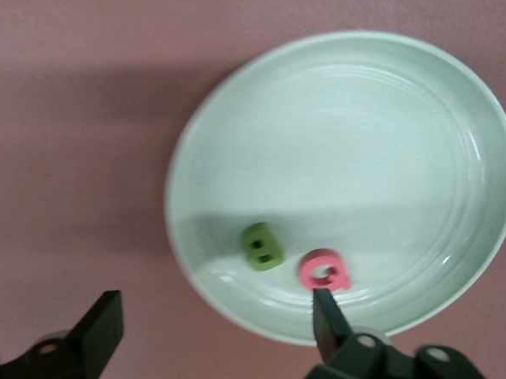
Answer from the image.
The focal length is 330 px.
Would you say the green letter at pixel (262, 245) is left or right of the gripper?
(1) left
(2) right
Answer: (2)
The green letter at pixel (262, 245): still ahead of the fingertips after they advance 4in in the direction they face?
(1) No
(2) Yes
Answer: (1)
